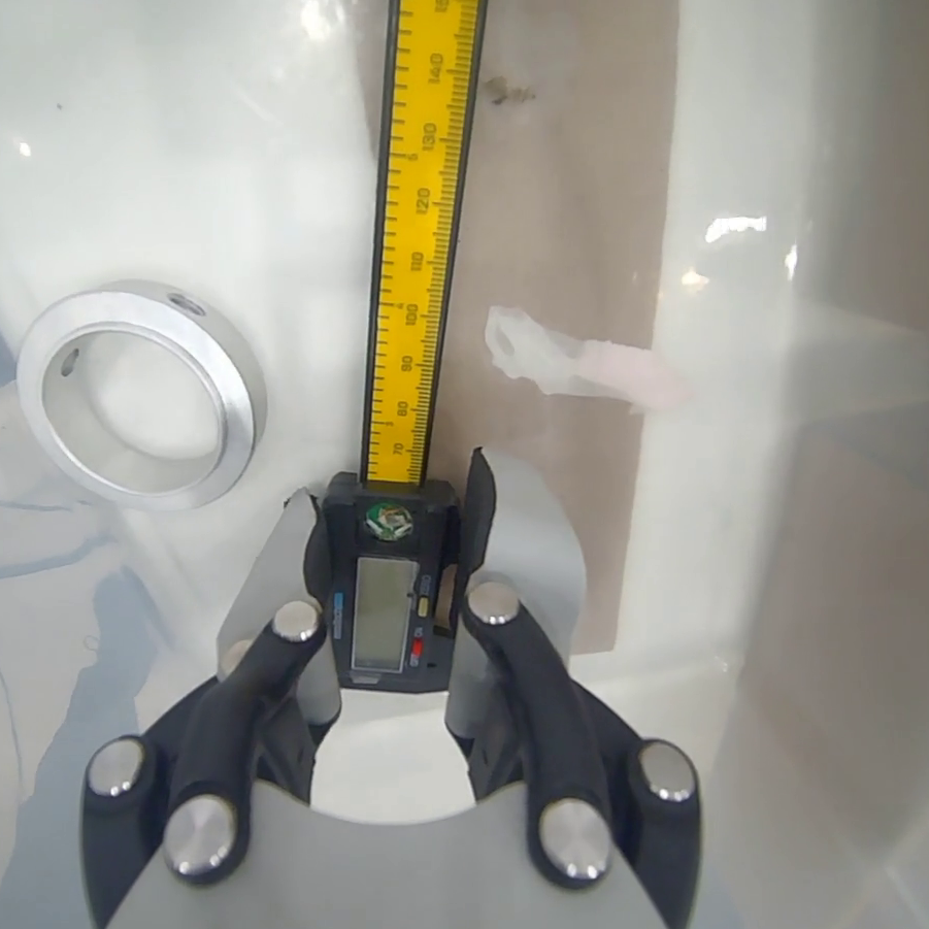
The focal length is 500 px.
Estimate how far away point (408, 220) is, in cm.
8.6
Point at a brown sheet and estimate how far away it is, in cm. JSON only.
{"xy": [565, 184], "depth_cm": 8.8}
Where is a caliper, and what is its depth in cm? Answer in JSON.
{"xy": [423, 237], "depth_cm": 8.8}
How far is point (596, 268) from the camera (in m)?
0.10
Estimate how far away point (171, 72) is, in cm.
7.9
